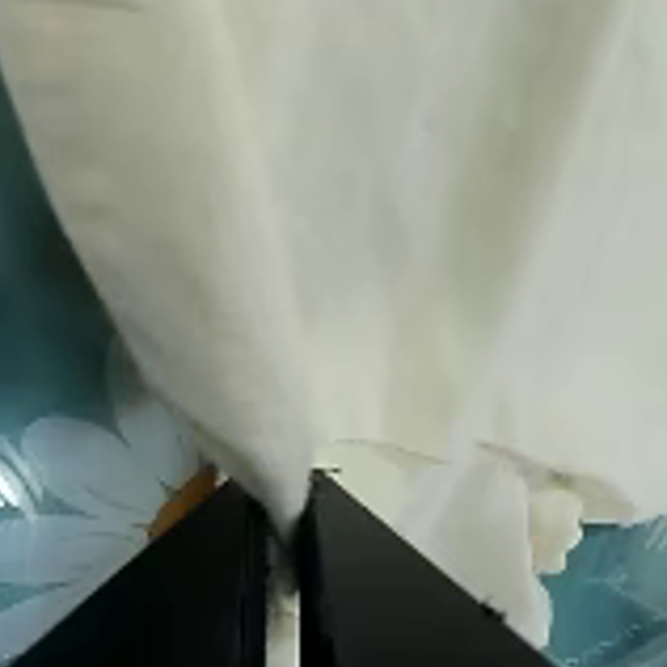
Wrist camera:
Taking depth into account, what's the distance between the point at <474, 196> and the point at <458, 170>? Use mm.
Approximately 9 mm
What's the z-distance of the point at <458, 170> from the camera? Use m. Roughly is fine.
Approximately 0.22 m
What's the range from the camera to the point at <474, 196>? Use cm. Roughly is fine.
Approximately 23 cm
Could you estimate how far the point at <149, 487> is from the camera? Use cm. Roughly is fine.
Approximately 19 cm
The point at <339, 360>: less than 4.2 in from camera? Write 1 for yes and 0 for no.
0
